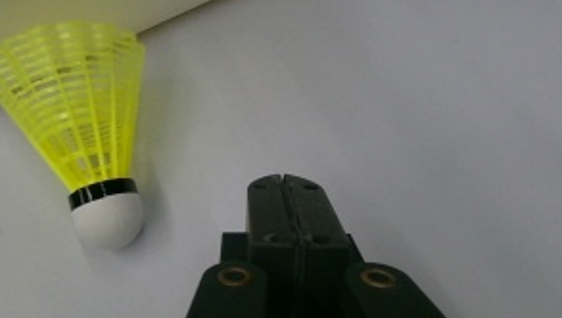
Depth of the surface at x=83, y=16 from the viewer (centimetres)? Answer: 17.9 cm.
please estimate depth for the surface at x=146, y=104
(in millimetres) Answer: 197 mm.
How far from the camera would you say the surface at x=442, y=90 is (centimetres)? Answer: 19.5 cm.
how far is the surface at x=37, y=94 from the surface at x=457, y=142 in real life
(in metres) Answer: 0.170 m.
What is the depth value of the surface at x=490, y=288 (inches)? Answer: 6.2 in.
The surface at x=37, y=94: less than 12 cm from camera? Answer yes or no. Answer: No.
